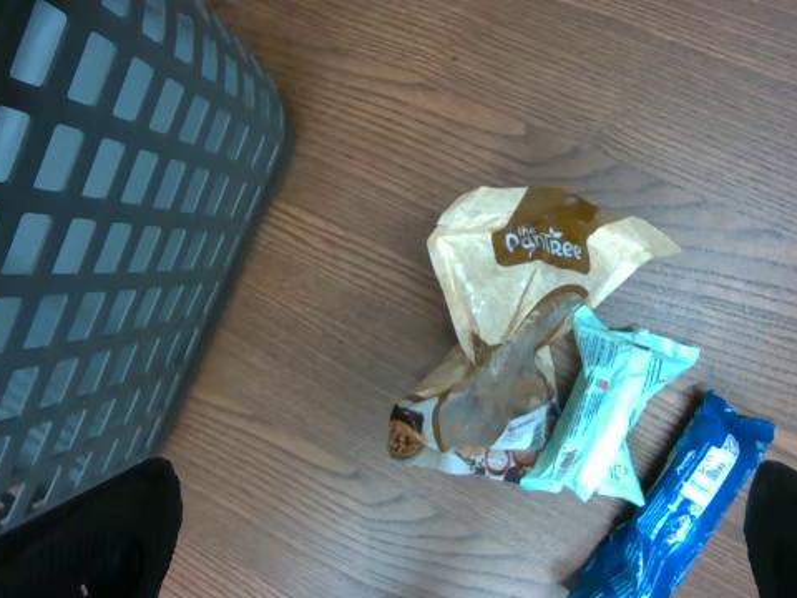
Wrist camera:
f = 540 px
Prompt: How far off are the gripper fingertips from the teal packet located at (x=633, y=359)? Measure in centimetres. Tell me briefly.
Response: approx 26.3 cm

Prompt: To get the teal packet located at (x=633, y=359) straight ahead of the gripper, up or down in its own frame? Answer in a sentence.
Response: Move the gripper down.

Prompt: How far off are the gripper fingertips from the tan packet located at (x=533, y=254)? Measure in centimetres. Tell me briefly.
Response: approx 23.0 cm

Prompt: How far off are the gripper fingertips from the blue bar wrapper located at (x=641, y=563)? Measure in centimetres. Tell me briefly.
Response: approx 30.0 cm

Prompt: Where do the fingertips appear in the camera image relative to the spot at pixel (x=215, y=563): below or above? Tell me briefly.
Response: The fingertips appear above the spot at pixel (x=215, y=563) in the camera image.

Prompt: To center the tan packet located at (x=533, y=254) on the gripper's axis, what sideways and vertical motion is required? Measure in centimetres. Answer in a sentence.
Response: The gripper should go 4.4 cm right and 4.1 cm down.

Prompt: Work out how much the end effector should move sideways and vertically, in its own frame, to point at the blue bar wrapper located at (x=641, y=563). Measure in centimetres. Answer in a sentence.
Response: Go 11.7 cm right and 22.5 cm down.

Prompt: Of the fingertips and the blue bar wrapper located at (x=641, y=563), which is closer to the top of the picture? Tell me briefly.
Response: The fingertips are closer to the top edge than the blue bar wrapper located at (x=641, y=563).

